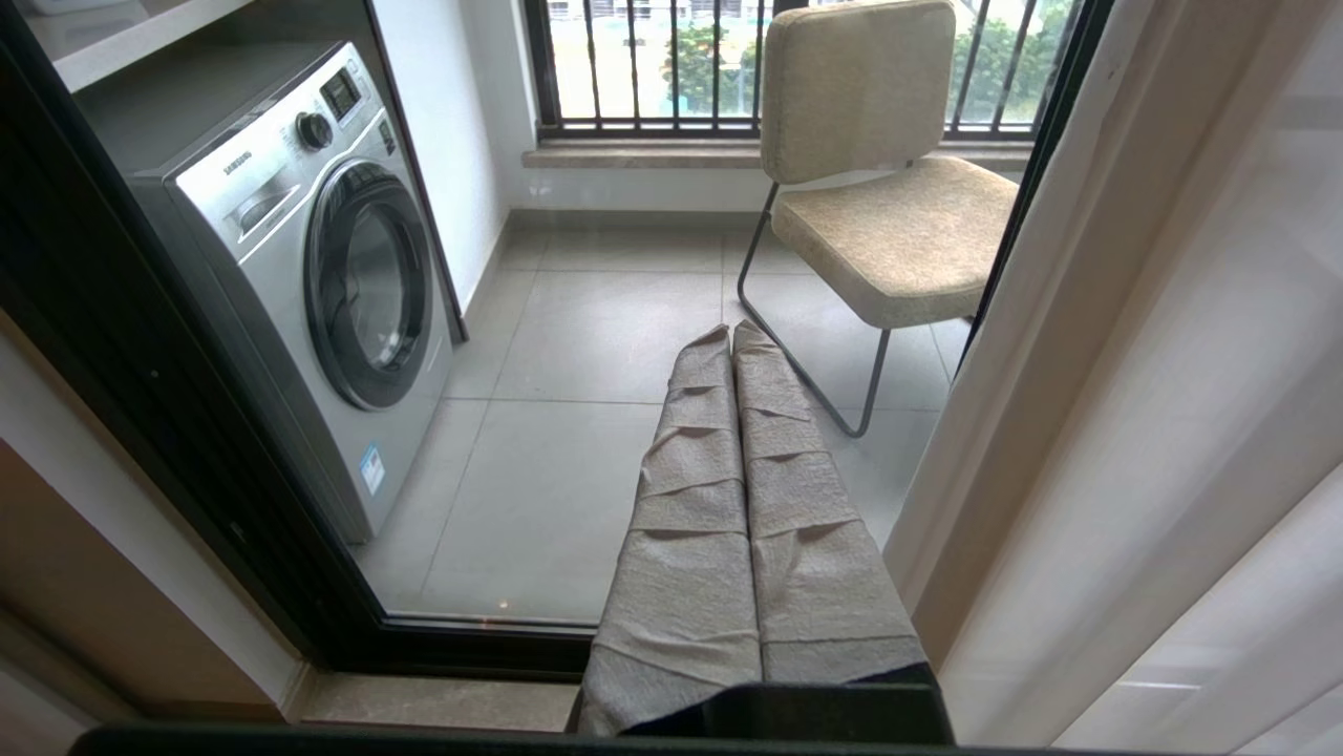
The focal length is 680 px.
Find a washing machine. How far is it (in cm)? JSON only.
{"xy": [244, 129], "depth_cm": 97.5}
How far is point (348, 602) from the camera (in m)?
1.11
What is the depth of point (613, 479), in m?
1.52
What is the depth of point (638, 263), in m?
2.08
